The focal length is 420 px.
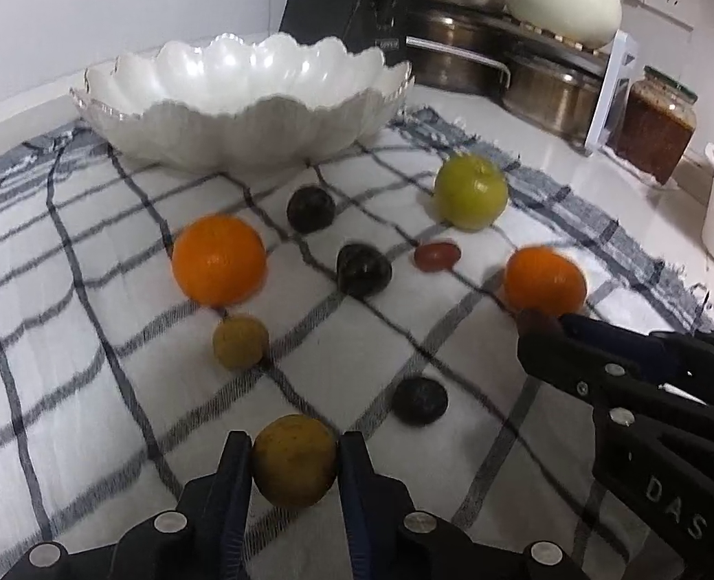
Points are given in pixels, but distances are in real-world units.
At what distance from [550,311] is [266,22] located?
0.53 m

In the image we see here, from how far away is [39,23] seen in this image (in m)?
0.28

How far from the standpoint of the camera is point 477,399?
17.2 cm

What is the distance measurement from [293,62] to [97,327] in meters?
0.36

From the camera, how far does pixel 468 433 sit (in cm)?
16.0

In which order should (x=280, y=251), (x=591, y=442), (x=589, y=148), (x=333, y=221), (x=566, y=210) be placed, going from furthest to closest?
1. (x=589, y=148)
2. (x=566, y=210)
3. (x=333, y=221)
4. (x=280, y=251)
5. (x=591, y=442)

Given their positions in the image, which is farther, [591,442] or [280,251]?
[280,251]

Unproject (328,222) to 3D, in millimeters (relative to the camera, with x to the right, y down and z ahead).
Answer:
(-16, -40, 246)

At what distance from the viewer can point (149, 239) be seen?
0.23 m

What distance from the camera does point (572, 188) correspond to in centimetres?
36.5

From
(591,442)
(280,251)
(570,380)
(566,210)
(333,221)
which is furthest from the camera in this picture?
(566,210)

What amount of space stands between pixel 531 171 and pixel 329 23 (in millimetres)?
268

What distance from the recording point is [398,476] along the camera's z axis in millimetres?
143

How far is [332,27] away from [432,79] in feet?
0.60

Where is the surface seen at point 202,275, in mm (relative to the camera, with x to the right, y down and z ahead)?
(-67, -7, 175)

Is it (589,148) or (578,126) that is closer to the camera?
(589,148)

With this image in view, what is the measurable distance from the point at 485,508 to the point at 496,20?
1.729 ft

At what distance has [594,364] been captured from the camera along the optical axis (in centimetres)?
12.2

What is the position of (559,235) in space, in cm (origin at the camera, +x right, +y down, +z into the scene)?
(15.1, -4.3, 28.7)

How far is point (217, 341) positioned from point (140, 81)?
33.6cm

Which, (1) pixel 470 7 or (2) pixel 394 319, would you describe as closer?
(2) pixel 394 319

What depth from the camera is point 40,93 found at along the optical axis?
0.32 m

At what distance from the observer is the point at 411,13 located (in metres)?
0.48
